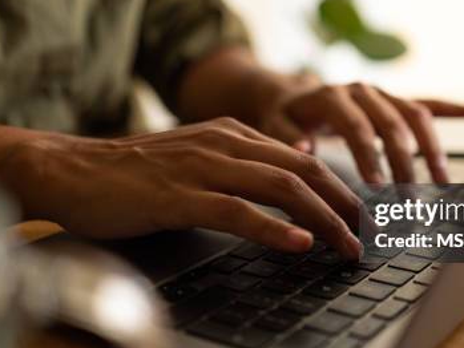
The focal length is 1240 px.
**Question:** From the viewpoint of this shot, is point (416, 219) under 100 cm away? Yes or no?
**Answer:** yes

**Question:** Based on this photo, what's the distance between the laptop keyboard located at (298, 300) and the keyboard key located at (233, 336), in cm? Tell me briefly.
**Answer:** approx 4.5 cm

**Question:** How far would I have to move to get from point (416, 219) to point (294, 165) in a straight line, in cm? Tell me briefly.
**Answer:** Looks like 7.4 cm.

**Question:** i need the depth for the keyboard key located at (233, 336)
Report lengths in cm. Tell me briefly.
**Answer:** 52.8 cm or so.

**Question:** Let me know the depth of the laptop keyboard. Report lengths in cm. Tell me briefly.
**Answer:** Maybe 56.1 cm.

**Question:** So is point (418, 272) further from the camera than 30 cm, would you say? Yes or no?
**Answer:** yes

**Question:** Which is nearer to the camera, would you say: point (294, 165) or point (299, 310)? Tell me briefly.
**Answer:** Point (299, 310), it seems.

